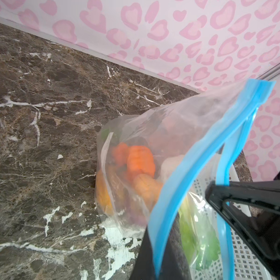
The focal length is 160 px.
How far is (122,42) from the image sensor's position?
48.8 centimetres

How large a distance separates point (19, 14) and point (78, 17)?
0.434 ft

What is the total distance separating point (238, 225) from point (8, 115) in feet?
1.328

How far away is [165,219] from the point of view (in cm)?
7.5

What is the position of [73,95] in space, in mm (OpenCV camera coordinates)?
(-161, -102, 402)

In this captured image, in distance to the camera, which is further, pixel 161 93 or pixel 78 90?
pixel 161 93

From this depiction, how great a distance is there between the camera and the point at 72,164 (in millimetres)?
345

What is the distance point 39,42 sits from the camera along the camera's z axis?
409mm

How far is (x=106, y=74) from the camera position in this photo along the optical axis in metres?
0.472

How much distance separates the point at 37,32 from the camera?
419 mm

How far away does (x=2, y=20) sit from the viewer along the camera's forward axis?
390mm

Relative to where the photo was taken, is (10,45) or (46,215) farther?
(10,45)

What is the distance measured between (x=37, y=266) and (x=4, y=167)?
16.3 cm

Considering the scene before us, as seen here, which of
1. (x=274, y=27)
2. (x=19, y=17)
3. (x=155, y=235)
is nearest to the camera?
(x=155, y=235)

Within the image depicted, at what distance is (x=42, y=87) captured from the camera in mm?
374

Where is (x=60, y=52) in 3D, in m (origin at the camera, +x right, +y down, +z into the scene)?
(-0.203, -0.212, 0.427)

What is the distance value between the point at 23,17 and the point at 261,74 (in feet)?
2.886

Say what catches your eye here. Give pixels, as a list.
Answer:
- zipper (179,184)
